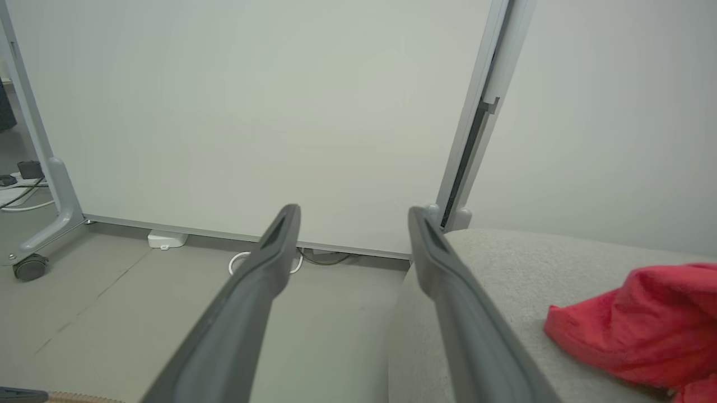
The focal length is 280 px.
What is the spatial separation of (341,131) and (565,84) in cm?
45.6

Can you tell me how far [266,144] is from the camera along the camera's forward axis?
611 millimetres

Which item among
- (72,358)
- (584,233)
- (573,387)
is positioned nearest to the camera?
(573,387)

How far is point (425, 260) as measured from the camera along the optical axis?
0.083m

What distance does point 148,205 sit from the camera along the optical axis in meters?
0.706

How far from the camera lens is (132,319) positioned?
565 millimetres

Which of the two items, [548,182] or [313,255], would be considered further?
[313,255]

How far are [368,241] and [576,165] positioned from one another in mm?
514

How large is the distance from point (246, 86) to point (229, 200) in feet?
0.929

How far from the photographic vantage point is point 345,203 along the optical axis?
676mm

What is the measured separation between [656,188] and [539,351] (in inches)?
27.61

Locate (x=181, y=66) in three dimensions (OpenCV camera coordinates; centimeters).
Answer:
(-35.0, -27.2, 54.0)

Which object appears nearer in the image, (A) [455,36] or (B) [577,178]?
(A) [455,36]

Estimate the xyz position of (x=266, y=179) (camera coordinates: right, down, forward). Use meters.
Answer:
(-0.212, -0.052, 0.654)

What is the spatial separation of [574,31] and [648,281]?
52.8 centimetres

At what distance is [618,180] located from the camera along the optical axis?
0.603m

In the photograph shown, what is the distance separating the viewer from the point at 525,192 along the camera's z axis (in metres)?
0.636

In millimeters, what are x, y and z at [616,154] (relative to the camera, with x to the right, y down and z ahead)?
(577, -103, 575)

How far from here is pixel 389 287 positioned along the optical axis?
0.730 meters

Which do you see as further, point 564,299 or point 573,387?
point 564,299

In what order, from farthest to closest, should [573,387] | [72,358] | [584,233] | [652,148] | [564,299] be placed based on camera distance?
[584,233] > [652,148] > [72,358] > [564,299] > [573,387]

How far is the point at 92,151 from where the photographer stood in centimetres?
63.8

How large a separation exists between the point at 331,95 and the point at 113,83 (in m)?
0.468
